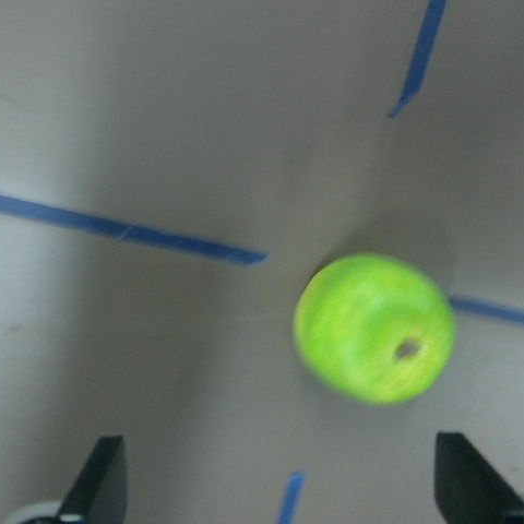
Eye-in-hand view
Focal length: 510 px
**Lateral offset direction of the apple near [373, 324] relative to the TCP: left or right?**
right

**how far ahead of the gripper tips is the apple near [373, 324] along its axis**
~11.0 cm

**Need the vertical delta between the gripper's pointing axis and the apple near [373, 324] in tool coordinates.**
1.3 cm up

